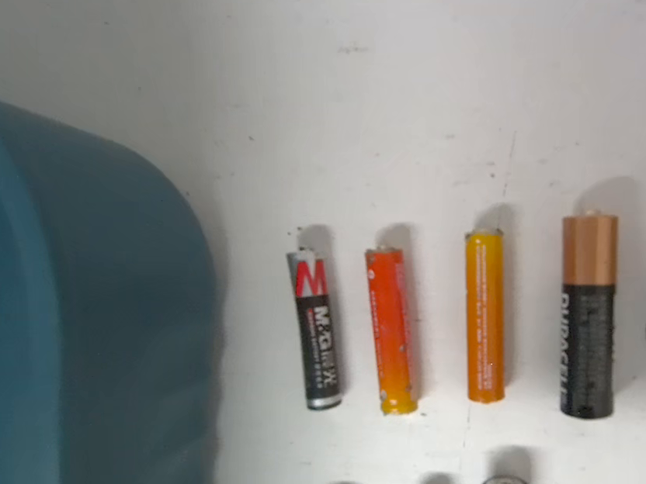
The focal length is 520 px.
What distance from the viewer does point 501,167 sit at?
13.6 cm

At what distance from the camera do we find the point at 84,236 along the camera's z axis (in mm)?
117

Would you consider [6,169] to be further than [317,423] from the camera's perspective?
No

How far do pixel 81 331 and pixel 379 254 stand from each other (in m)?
0.07

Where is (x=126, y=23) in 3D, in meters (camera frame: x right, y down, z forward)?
(-0.053, -0.057, 0.181)

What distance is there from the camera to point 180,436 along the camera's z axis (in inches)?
5.83

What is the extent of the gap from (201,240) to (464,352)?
0.261 ft

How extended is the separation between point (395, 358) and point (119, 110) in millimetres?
108

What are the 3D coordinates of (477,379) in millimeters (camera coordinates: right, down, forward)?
(40, 34, 129)

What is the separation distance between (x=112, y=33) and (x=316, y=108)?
0.217ft

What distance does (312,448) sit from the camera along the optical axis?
157 mm

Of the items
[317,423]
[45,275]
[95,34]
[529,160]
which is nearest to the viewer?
[45,275]

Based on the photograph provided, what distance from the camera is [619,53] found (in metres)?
0.12

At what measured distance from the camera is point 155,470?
0.454 ft

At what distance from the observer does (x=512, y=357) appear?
0.13 meters

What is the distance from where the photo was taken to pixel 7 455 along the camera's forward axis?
0.20 metres

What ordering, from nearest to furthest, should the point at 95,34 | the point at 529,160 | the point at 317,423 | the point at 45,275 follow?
the point at 45,275 < the point at 529,160 < the point at 317,423 < the point at 95,34

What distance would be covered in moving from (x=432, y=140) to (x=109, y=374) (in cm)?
9.2

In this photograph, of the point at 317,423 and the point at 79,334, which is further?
the point at 317,423

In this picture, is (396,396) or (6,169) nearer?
(6,169)

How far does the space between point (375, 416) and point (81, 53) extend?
0.437ft

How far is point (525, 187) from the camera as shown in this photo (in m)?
0.13

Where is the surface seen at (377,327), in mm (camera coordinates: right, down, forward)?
(15, 22, 141)
